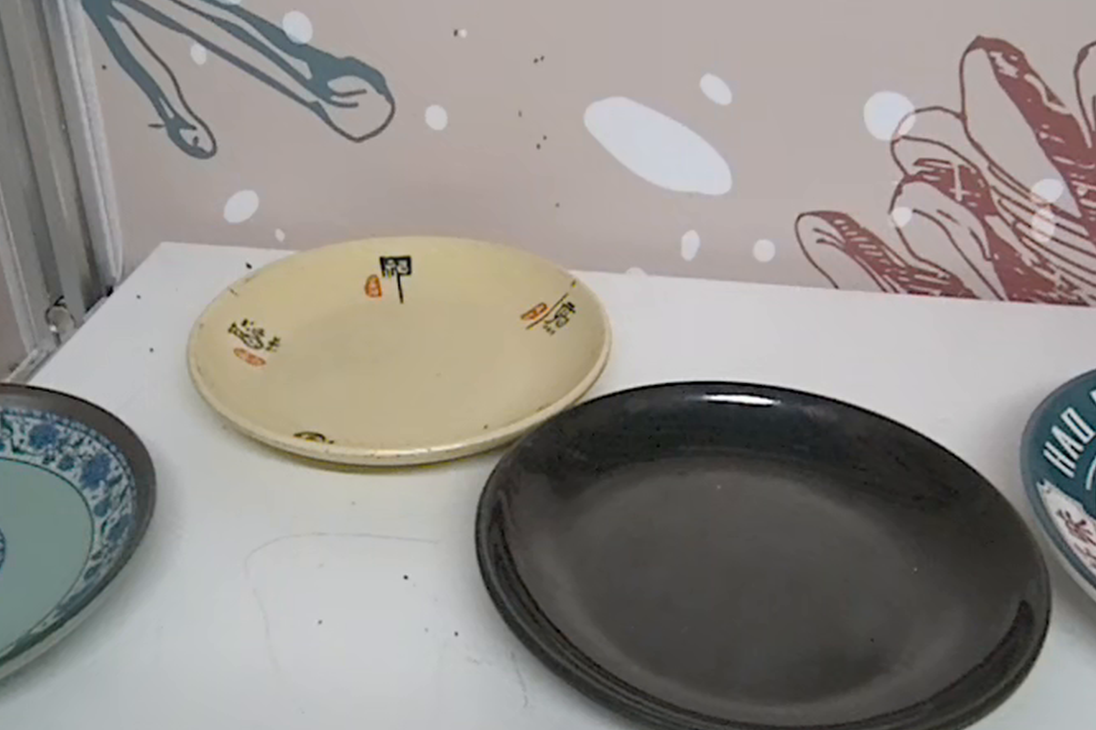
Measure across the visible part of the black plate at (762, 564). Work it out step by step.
Physical size ≈ 14.9 cm
Opposite edges: (476, 555), (1048, 584)
Size in the image = √((1048 − 476)² + (584 − 555)²) = 573 px
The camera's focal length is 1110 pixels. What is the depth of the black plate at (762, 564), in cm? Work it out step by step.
Depth = focal length × physical size ÷ size in the image = 1110 × 14.9 ÷ 573 = 28.9 cm
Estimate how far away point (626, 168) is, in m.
0.470
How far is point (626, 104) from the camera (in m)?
0.457
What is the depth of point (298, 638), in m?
0.303
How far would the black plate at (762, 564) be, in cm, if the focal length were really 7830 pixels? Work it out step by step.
Depth = focal length × physical size ÷ size in the image = 7830 × 14.9 ÷ 573 = 203.6 cm
